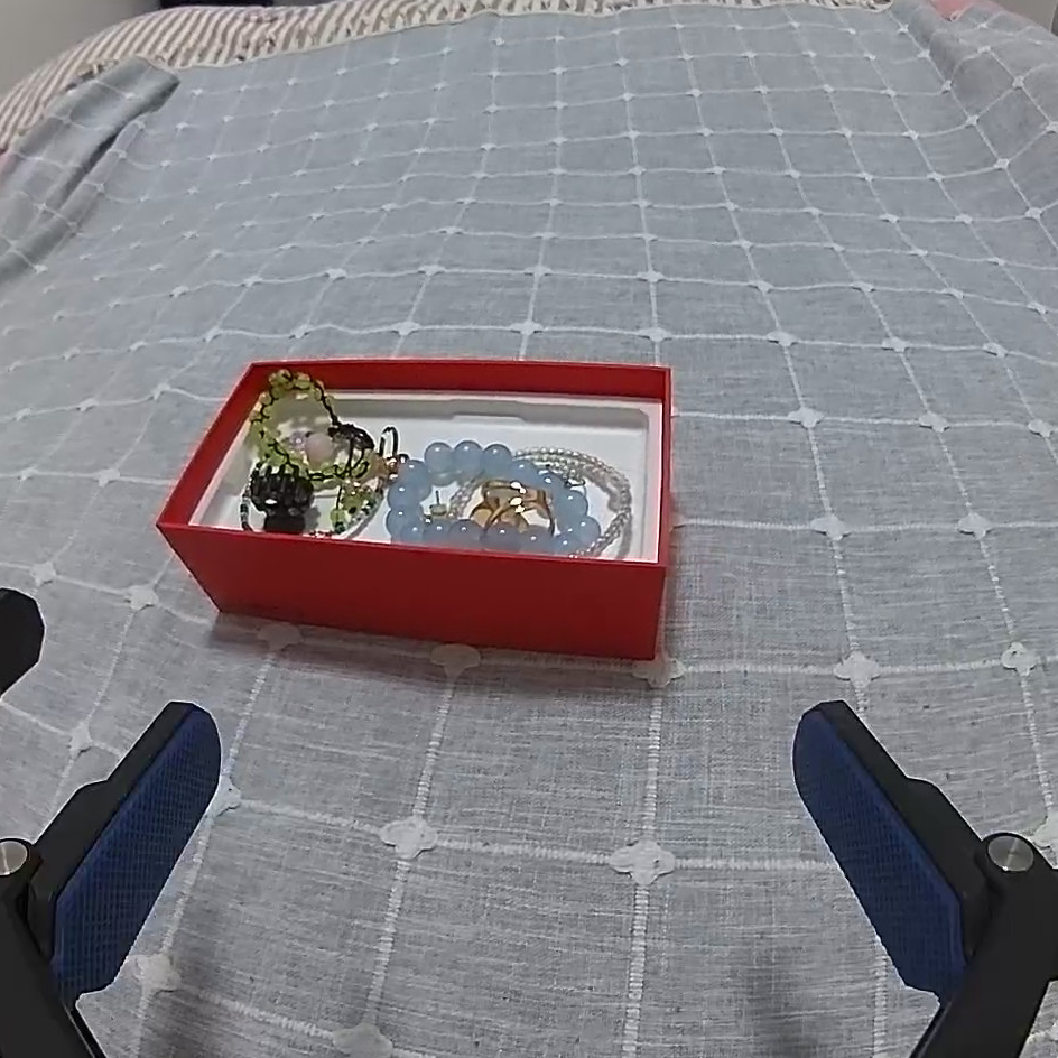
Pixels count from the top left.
Is the red box more than 200 mm wide, edge to edge?
a: Yes
b: No
-> b
What's the distance to the red box from the camera position?
a: 409 mm
b: 222 mm
-> b
